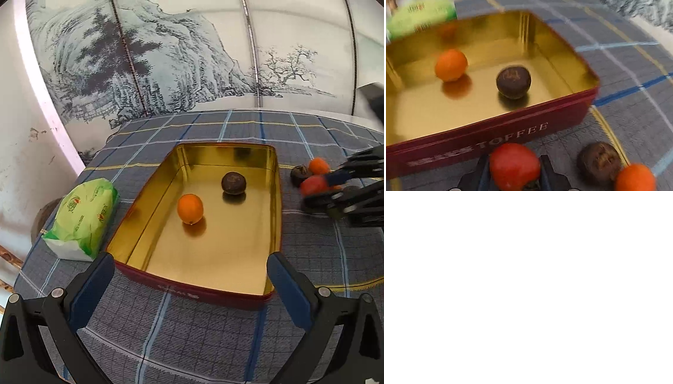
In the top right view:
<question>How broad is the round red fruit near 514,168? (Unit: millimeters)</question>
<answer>About 29 mm, judging by the image.</answer>
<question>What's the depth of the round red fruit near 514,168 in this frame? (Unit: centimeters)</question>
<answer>Estimated at 9.8 cm.</answer>
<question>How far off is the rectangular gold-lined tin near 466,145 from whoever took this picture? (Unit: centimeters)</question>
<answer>Roughly 12.9 cm from the viewpoint.</answer>
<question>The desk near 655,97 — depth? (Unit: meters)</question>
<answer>Roughly 0.201 m from the viewpoint.</answer>
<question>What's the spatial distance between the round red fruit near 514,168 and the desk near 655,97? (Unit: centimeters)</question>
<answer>My estimate is 24.3 cm.</answer>
